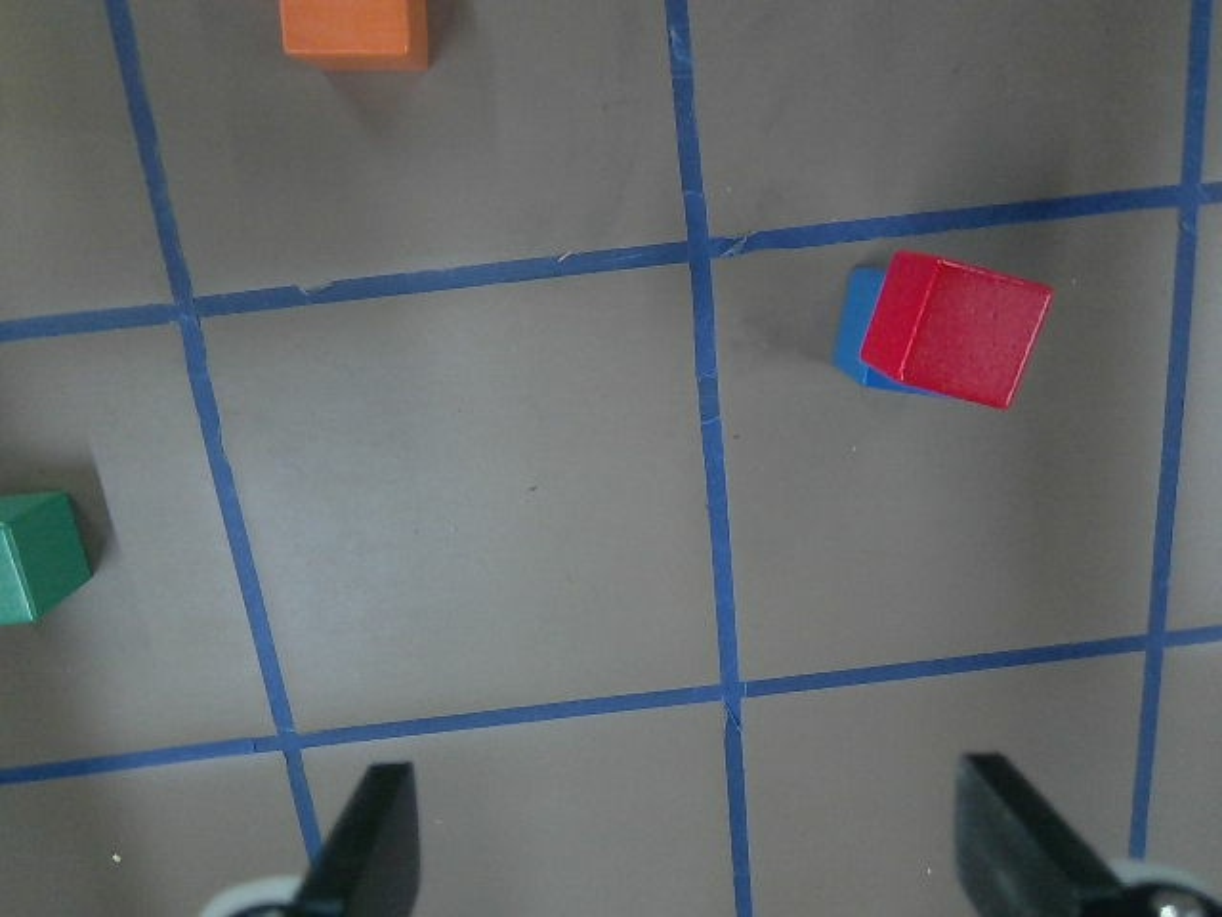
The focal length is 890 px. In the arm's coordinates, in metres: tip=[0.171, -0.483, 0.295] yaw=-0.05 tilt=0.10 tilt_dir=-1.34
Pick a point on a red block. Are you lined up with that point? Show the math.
Red block: pixel (951, 333)
Spot straight below the gripper: (622, 452)
Offset right in the picture ≈ 0.124 m
Offset up in the picture ≈ 0.063 m
Picture right, in the arm's axes = (cos(yaw), sin(yaw)) = (cos(-0.05), sin(-0.05)) = (0.999, -0.050)
Picture up, in the arm's axes = (-sin(yaw), cos(yaw)) = (0.050, 0.999)
Move = offset right · picture right + offset up · picture up = 0.124 · (0.999, -0.050) + 0.063 · (0.050, 0.999) = (0.127, 0.057) m
New position = tip + move = (0.171, -0.483) + (0.127, 0.057) = (0.298, -0.426) m
Distance to move = √(0.127² + 0.057²) = 0.139 m
Lined up (within 0.02 m)? 0.139 ≥ 0.02, so no
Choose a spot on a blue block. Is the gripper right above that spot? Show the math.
Blue block: pixel (867, 277)
Spot straight below the gripper: (622, 452)
Offset right in the picture ≈ 0.112 m
Offset up in the picture ≈ 0.084 m
Picture right, in the arm's axes = (cos(yaw), sin(yaw)) = (cos(-0.05), sin(-0.05)) = (0.999, -0.050)
Picture up, in the arm's axes = (-sin(yaw), cos(yaw)) = (0.050, 0.999)
Move = offset right · picture right + offset up · picture up = 0.112 · (0.999, -0.050) + 0.084 · (0.050, 0.999) = (0.116, 0.078) m
New position = tip + move = (0.171, -0.483) + (0.116, 0.078) = (0.287, -0.405) m
Distance to move = √(0.116² + 0.078²) = 0.140 m
Lined up (within 0.02 m)? 0.140 ≥ 0.02, so no
